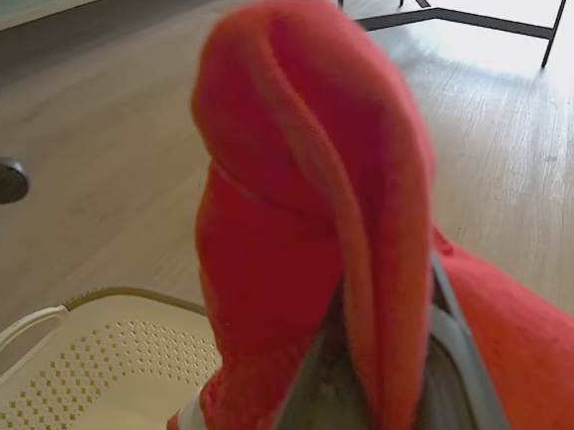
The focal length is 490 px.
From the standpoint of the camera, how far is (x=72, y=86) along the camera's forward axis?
1.334 m

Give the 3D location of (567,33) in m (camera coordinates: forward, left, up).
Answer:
(1.705, -1.090, 0.710)

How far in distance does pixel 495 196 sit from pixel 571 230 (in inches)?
6.35

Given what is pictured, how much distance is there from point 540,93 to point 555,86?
82 millimetres

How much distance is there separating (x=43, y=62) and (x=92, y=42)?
6.77 inches

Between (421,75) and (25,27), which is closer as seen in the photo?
(421,75)

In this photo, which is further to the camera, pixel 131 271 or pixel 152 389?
pixel 131 271

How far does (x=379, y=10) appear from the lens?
1817mm

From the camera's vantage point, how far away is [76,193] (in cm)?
100.5

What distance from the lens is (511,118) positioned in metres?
1.193

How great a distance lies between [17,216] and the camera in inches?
37.58

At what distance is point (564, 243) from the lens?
32.92 inches

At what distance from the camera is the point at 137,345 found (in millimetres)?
601

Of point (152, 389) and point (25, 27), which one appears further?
point (25, 27)

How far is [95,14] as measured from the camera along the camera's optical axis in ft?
5.687

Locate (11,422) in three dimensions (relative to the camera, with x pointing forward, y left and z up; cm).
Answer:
(57.4, 27.1, -20.6)

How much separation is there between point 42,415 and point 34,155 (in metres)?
0.649
